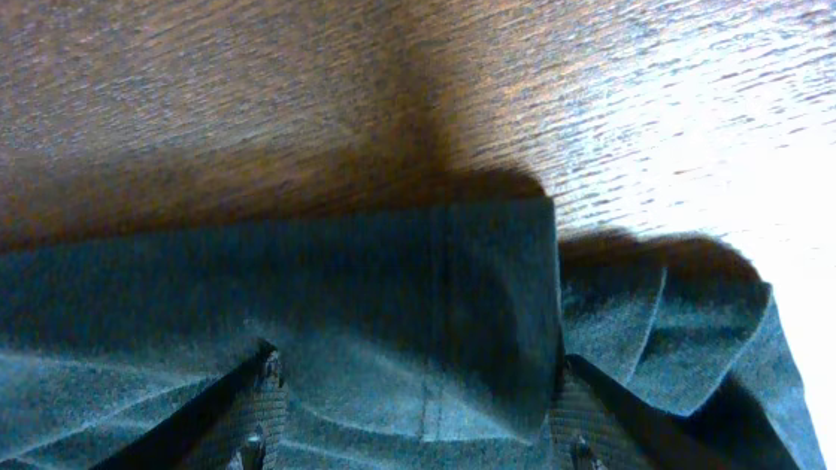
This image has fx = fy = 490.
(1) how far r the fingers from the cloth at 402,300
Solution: 1.7 centimetres.
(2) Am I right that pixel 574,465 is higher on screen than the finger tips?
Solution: No.
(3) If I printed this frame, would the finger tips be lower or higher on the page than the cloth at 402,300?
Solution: Lower.
